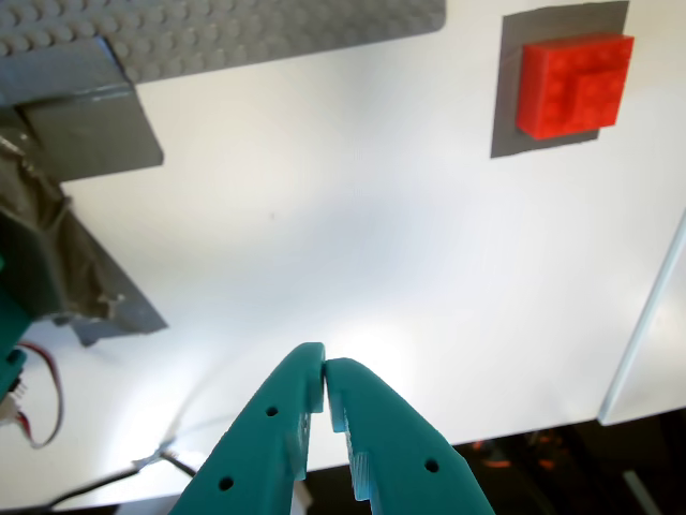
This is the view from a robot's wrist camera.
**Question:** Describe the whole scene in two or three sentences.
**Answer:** Two teal gripper fingers reach up from the bottom over a white tabletop. A red studded block sits on a dark grey patch at the upper right, and a grey studded plate held with grey tape is at the upper left. Some cables and a teal part are visible at the lower left, and the area beyond the table's edge is dark.

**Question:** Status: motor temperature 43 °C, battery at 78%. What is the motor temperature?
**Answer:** 43 °C

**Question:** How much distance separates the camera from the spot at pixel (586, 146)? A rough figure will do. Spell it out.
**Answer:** sixteen centimetres

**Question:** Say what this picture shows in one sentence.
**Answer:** A teal two-fingered gripper points over a white surface with a red studded block at the upper right and a grey studded plate at the upper left.

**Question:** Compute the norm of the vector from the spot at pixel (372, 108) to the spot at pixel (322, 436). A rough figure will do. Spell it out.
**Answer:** twenty-six centimetres

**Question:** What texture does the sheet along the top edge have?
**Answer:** Rows of small round bumps

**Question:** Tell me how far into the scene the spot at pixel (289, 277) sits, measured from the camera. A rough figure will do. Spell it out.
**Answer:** nineteen centimetres

